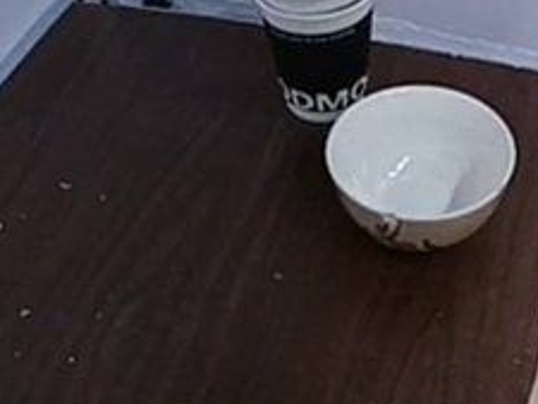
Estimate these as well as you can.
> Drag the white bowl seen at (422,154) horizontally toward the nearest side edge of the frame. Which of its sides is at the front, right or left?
right
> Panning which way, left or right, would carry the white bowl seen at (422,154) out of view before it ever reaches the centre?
left
